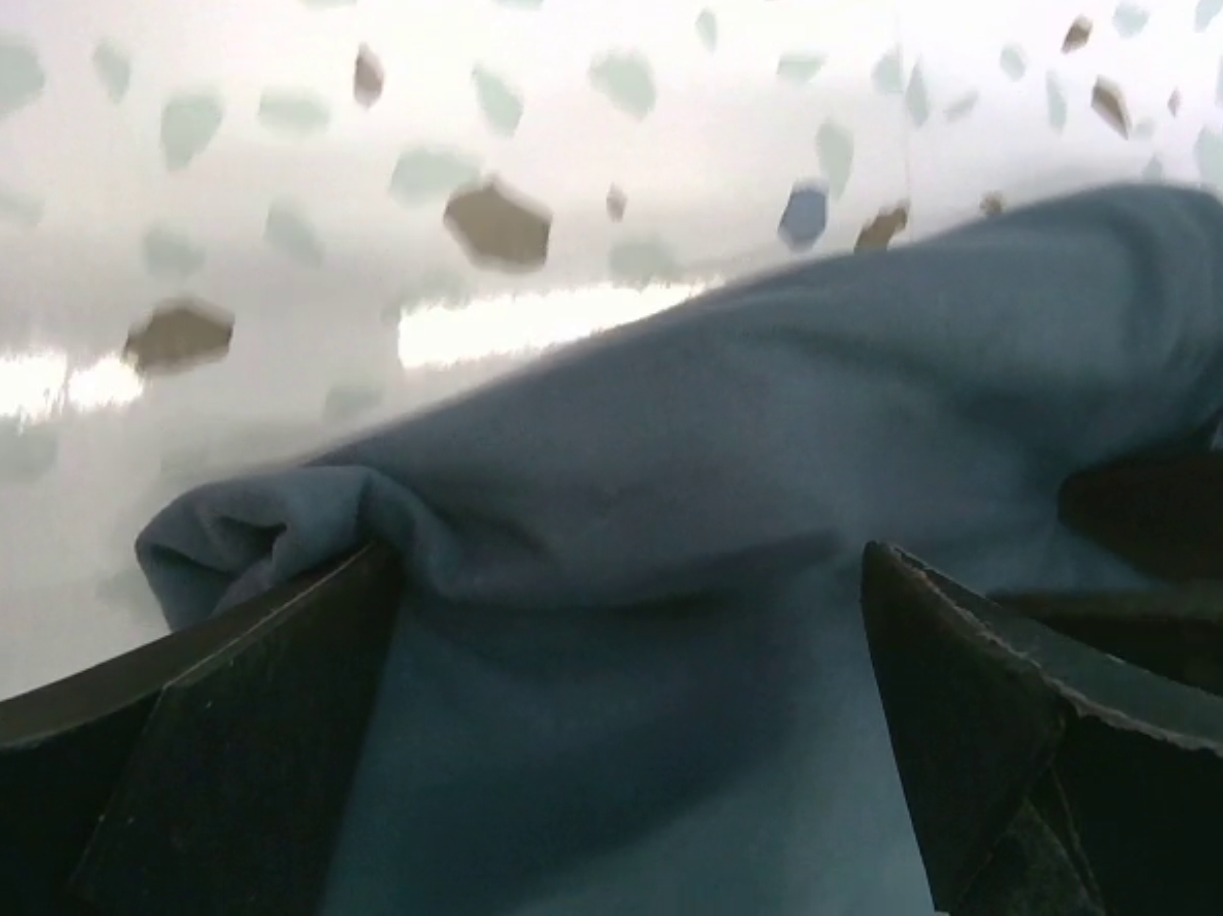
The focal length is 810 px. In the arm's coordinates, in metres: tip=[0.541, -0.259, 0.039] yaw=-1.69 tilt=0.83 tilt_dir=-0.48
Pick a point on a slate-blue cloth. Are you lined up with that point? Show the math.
Slate-blue cloth: at (630, 721)
Where the gripper would land if lowered straight down: (621, 558)
Offset right in the picture ≈ 0.004 m
Offset up in the picture ≈ -0.037 m
Picture right, in the arm's axes = (cos(yaw), sin(yaw)) = (cos(-1.69), sin(-1.69)) = (-0.119, -0.993)
Picture up, in the arm's axes = (-sin(yaw), cos(yaw)) = (0.993, -0.119)
Move = offset right * picture right + offset up * picture up = 0.004 * (-0.119, -0.993) + (-0.037) * (0.993, -0.119) = (-0.037, 0.000) m
Target = tip + move = (0.541, -0.259) + (-0.037, 0.000) = (0.504, -0.259) m
Distance to move = sqrt((-0.037)^2 + 0.000^2) = 0.037 m
Lined up (within 0.02 m)? 0.037 >= 0.02, so no
